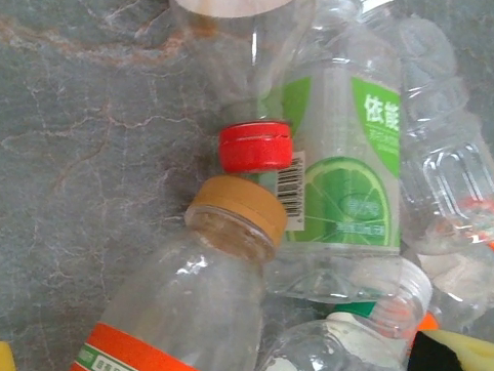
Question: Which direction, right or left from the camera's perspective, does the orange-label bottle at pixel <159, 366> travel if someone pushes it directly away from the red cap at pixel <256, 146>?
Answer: left

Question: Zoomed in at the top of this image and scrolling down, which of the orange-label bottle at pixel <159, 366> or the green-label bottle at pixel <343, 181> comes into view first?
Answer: the green-label bottle

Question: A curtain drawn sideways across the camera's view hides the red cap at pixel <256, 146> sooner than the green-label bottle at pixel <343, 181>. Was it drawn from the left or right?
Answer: left

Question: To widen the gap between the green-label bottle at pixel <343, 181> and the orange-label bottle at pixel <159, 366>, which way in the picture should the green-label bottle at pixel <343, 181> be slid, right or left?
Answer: right

